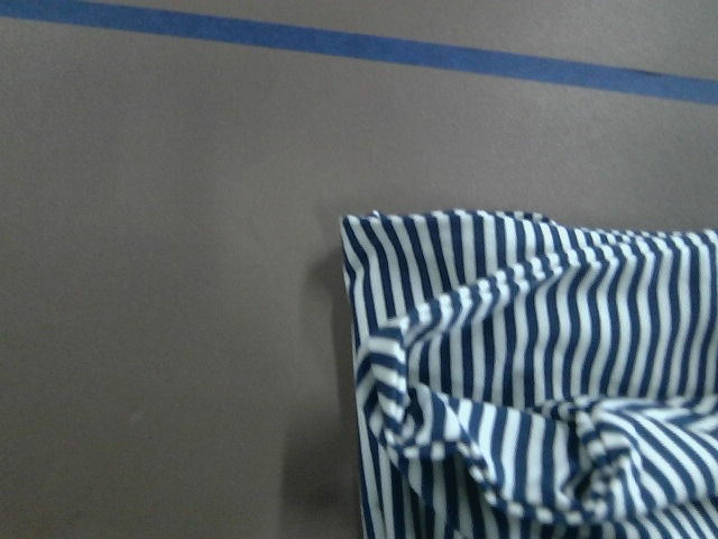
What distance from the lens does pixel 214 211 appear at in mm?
178

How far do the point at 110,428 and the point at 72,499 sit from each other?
2.3cm

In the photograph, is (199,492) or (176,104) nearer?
(199,492)

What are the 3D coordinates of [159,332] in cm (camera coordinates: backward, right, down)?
(-17.0, -6.5, 2.0)

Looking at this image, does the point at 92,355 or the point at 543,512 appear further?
the point at 92,355

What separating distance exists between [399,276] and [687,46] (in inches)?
5.65

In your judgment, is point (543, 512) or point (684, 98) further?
point (684, 98)

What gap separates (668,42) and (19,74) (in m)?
0.239

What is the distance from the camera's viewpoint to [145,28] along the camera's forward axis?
191mm

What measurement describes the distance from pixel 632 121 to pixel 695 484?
122mm

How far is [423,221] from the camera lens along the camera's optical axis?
6.47 inches

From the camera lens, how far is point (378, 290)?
0.166 metres

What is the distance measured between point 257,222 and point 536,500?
0.393ft

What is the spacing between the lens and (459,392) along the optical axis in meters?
0.158

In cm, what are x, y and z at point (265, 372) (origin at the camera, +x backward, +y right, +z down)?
(-16.8, -3.0, 3.2)

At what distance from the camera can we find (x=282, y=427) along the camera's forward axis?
16.5 cm

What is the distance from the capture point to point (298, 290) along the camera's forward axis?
174mm

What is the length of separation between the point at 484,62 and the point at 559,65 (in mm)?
28

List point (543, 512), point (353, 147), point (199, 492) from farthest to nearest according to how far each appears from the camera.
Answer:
point (353, 147) → point (199, 492) → point (543, 512)

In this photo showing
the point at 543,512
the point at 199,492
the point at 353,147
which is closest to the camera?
the point at 543,512

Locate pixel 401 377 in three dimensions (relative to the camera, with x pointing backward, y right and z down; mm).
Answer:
(-150, 12, 30)

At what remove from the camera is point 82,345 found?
0.169 m

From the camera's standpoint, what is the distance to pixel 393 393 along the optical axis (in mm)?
149
